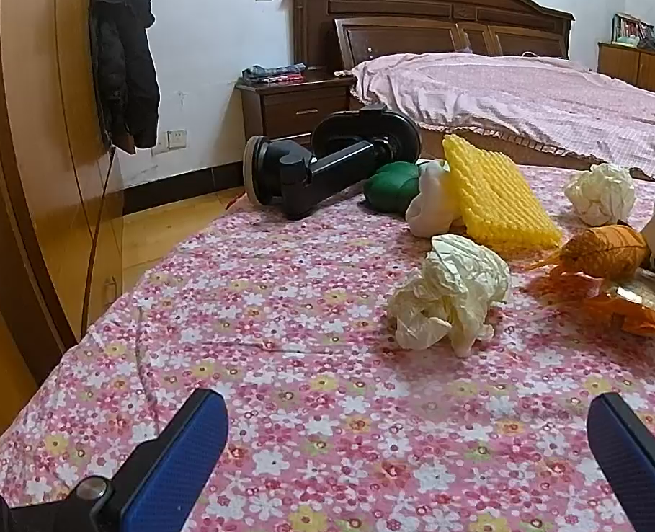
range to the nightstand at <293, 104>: 69.6 in
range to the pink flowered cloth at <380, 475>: 5.7 in
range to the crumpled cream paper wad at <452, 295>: 7.4 in
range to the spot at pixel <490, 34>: 89.2 in
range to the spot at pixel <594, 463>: 5.1 in
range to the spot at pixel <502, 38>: 91.2 in
